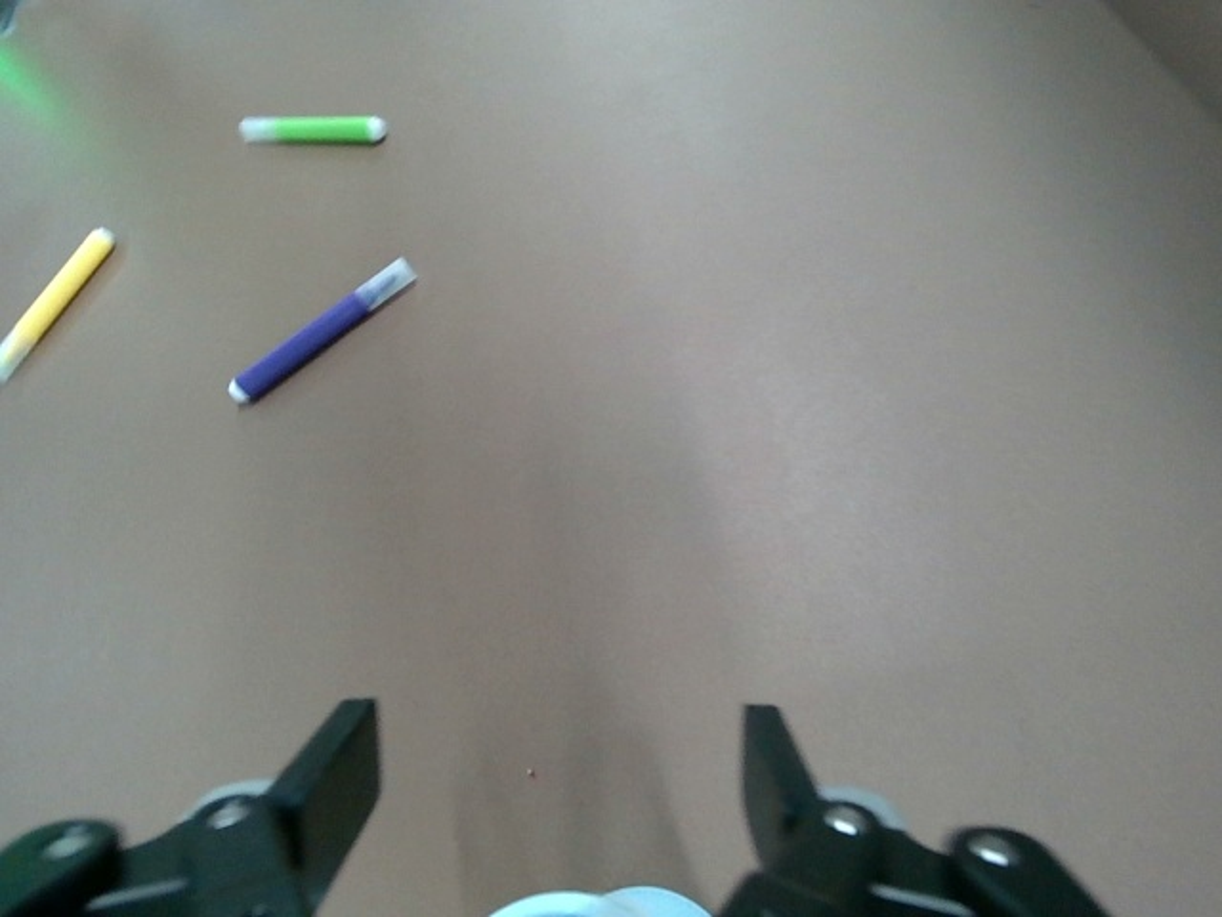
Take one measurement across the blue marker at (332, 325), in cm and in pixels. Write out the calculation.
Physical span ≈ 13.2 cm
Edge pixels: (234, 397), (412, 268)
Apparent span = √((412 − 234)² + (397 − 268)²) = 220 px
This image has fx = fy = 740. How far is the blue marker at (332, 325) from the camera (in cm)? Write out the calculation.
Depth = focal length × physical span / apparent span = 740 × 13.2 / 220 = 44.4 cm
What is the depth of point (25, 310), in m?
0.554
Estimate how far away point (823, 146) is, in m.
0.424
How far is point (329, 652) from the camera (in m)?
0.359
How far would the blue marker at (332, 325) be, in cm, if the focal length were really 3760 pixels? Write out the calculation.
Depth = focal length × physical span / apparent span = 3760 × 13.2 / 220 = 225.6 cm
